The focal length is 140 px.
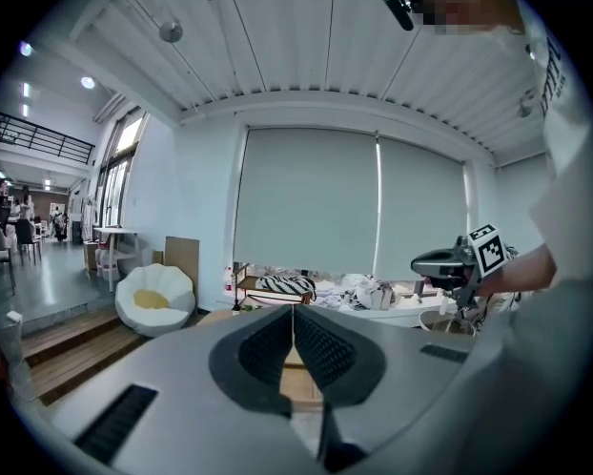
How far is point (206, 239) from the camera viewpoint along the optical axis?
5.022 ft

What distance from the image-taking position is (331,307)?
4.828 ft

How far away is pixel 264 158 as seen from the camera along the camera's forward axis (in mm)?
1648

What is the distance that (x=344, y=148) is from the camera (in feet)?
5.156

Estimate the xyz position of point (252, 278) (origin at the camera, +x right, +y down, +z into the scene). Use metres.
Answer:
(-0.466, 0.430, 1.456)

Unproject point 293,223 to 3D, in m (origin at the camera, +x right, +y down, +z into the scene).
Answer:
(-0.038, -0.160, 1.655)

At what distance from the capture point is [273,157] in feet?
5.377

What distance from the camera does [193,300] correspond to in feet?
4.418

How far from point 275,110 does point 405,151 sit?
5.880 feet

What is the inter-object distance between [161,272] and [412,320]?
3.199 m

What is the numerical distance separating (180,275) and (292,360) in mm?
1598

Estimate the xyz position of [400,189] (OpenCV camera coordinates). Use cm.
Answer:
(132.1, -60.4, 154.9)

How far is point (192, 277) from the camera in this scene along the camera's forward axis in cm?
152.6

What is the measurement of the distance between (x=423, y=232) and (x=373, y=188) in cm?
91.4

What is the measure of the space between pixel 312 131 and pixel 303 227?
124.7 cm

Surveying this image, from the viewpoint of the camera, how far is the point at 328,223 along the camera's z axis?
1.628 meters

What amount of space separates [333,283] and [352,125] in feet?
6.912

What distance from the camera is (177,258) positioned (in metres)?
1.543
